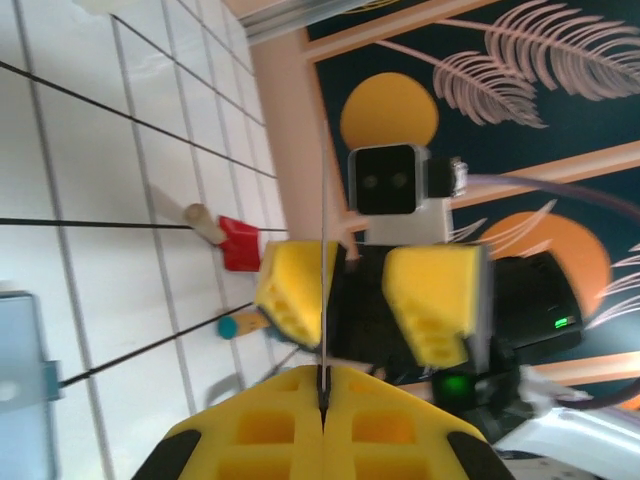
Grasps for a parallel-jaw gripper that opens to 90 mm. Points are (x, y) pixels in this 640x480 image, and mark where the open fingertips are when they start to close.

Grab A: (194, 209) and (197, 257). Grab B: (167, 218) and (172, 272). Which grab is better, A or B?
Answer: A

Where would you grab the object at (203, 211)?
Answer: [[181, 199], [186, 249]]

